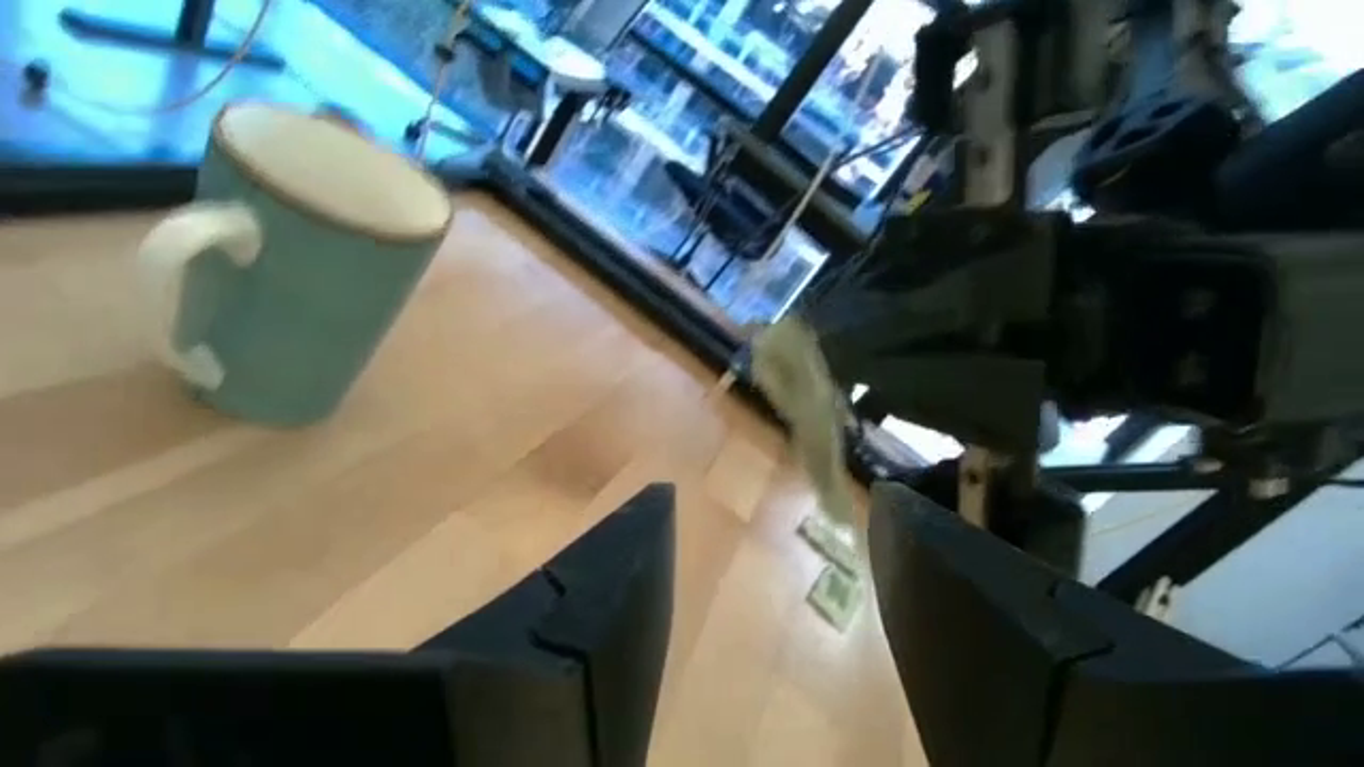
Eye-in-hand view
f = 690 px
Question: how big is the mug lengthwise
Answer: It measures roughly 135 mm.

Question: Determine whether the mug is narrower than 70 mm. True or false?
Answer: False

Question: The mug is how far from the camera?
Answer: It's about 266 mm away.

